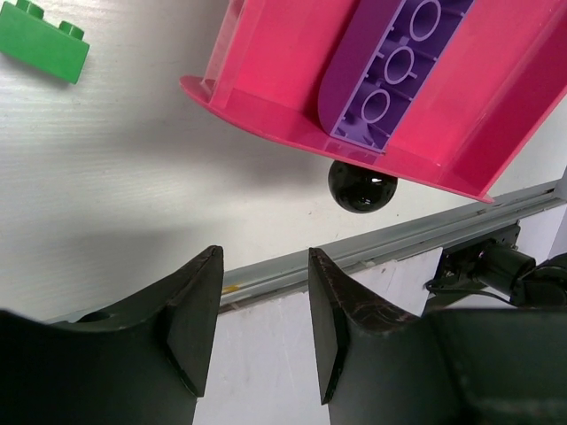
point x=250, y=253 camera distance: 28.8 cm
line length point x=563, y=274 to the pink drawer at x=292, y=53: 45.7 cm
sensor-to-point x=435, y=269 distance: 46.1 cm
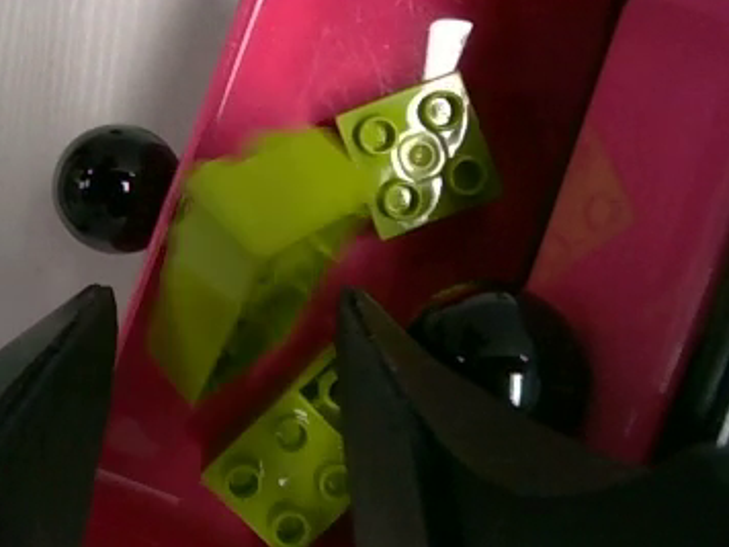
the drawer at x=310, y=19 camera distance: 19.3 cm
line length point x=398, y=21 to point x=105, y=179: 8.1 cm
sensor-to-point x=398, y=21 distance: 19.6 cm
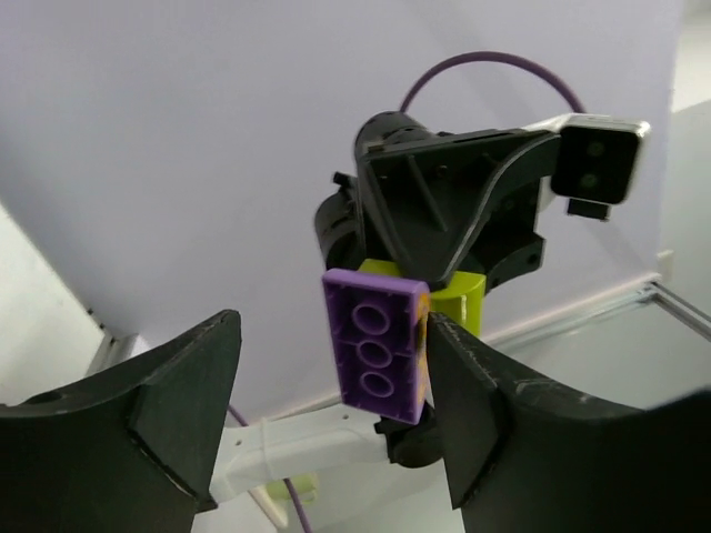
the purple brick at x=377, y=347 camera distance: 15.4 cm
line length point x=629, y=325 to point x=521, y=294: 32.1 cm
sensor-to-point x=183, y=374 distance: 9.8 cm
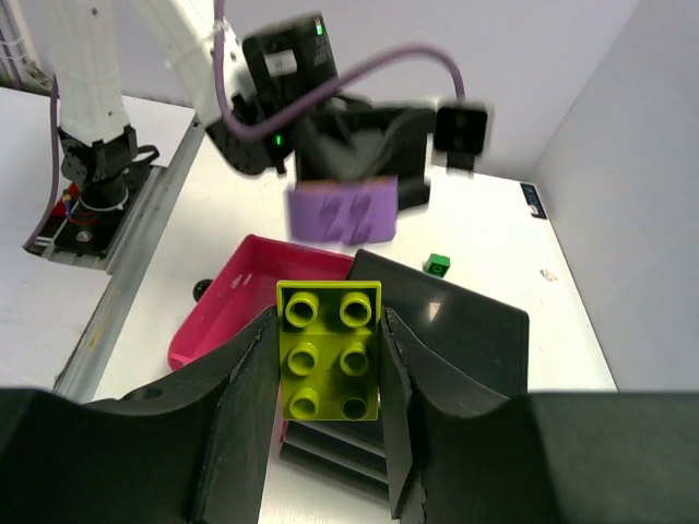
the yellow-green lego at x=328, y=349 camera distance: 13.6 cm
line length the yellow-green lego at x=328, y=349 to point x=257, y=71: 30.0 cm
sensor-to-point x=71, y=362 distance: 49.5 cm
